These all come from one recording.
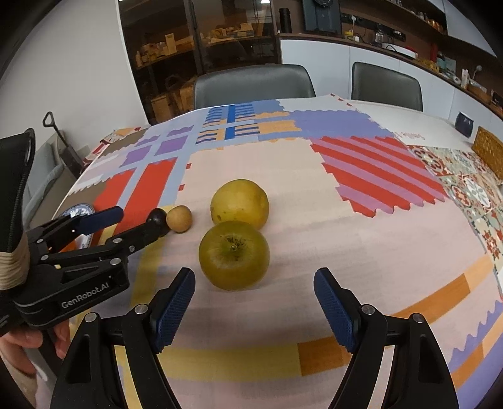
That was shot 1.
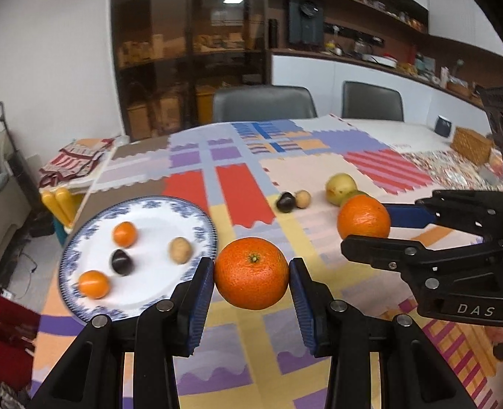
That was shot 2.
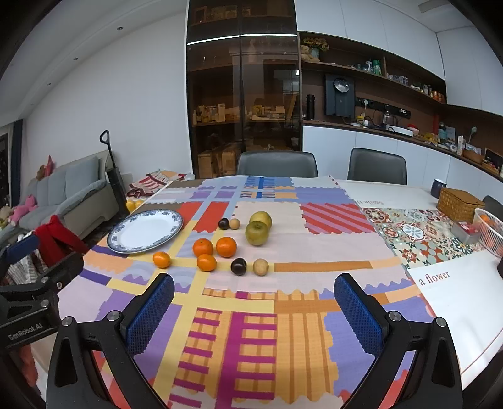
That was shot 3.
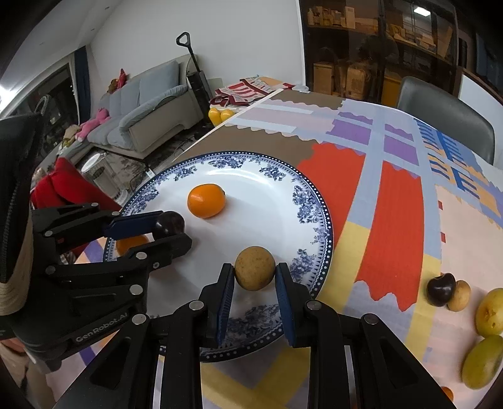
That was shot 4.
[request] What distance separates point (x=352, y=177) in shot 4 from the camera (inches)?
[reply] Close to 7.7 in.
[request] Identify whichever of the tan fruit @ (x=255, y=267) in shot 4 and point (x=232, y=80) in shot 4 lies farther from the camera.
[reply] Point (x=232, y=80) in shot 4 is further.
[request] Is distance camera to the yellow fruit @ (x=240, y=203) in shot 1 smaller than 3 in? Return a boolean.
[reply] False
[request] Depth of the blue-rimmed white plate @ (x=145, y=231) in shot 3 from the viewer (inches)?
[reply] I'd estimate 17.9 in.
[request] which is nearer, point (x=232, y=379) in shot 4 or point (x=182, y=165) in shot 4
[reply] Point (x=232, y=379) in shot 4.
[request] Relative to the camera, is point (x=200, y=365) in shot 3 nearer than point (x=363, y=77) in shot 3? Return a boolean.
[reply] True
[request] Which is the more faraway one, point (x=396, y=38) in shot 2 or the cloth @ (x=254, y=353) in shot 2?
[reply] The more distant is point (x=396, y=38) in shot 2.
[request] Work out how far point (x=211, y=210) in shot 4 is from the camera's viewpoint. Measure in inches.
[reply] Roughly 6.5 in.
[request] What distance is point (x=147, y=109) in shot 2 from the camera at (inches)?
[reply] Its depth is about 45.2 in.
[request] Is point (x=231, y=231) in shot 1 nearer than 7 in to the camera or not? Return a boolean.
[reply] True
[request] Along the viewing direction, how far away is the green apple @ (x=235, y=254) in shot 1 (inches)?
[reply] The green apple @ (x=235, y=254) in shot 1 sits about 4.6 in away.
